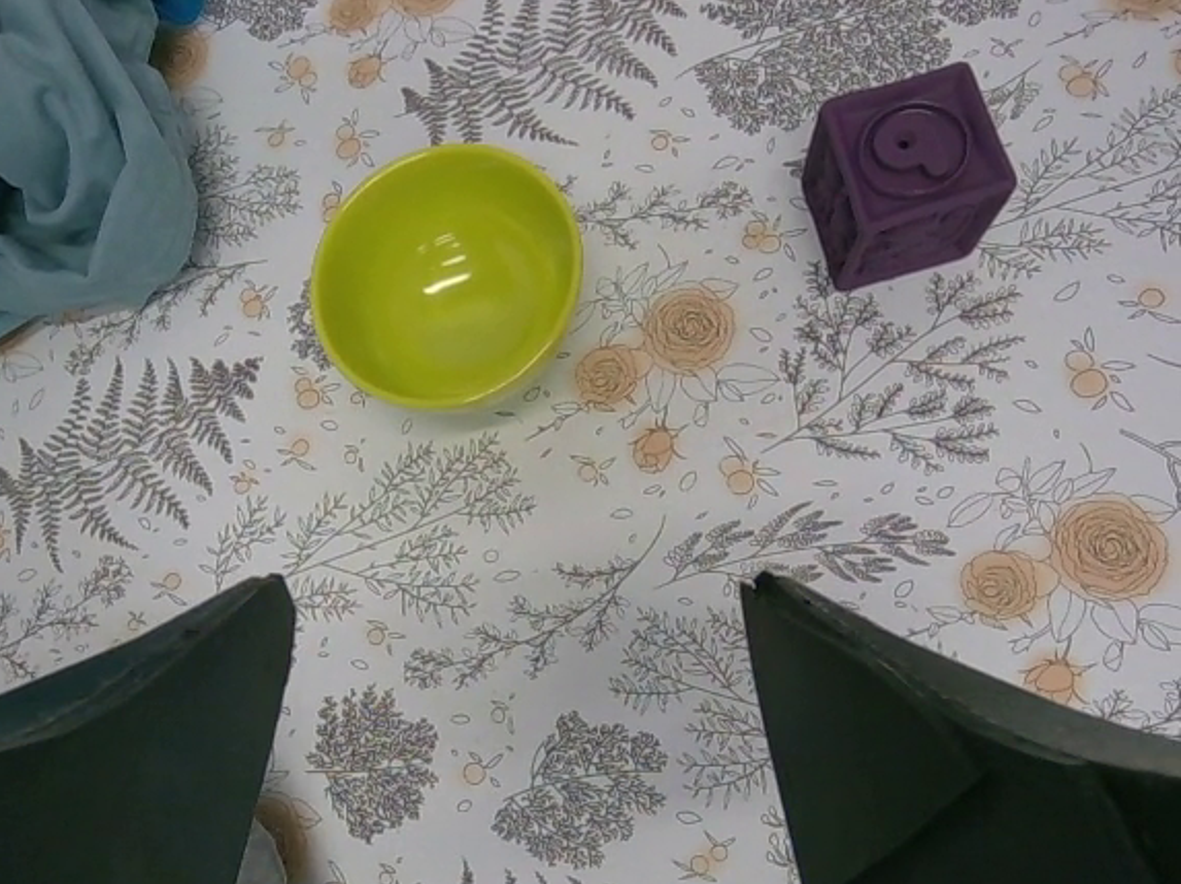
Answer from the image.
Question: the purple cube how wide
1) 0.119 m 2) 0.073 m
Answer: 2

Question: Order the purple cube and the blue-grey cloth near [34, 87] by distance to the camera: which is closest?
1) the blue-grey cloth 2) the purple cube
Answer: 2

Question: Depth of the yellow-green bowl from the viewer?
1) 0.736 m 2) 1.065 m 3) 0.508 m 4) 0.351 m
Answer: 4

